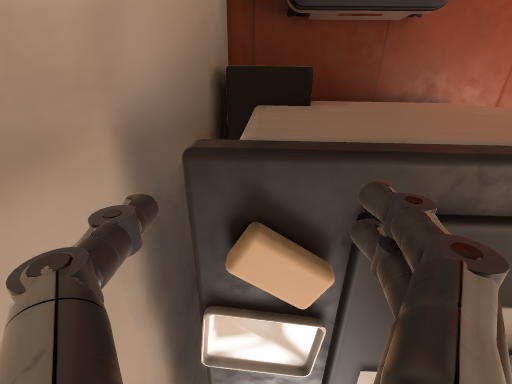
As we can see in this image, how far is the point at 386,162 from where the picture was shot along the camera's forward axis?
0.606 feet

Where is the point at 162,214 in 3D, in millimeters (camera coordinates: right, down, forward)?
(-140, 34, 354)

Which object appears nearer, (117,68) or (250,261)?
(250,261)

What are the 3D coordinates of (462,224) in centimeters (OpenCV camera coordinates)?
(16.7, 2.6, 19.1)

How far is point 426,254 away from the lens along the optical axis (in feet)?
0.228

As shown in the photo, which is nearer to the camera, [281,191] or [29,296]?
[29,296]

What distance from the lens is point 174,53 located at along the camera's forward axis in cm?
38.3

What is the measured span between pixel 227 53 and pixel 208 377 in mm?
988

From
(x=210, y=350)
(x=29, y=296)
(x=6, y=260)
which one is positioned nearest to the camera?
(x=29, y=296)

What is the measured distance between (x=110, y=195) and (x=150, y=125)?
0.392 feet

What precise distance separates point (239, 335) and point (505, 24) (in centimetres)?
134.3

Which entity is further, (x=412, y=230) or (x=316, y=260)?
(x=316, y=260)

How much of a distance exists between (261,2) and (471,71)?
2.797 ft

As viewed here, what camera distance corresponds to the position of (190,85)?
470mm

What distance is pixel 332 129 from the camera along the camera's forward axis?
28.6cm

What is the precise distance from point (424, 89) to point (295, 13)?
59.8cm

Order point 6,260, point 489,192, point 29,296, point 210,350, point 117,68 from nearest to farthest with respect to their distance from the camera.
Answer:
point 29,296 < point 6,260 < point 489,192 < point 117,68 < point 210,350

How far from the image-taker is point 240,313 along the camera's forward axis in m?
0.245

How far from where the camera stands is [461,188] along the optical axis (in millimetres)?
191

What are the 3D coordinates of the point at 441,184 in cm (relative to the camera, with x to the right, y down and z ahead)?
(14.9, -0.6, 19.0)

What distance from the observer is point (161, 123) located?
0.342m

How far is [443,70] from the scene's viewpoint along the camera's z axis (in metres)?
0.923

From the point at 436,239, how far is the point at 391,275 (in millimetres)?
30
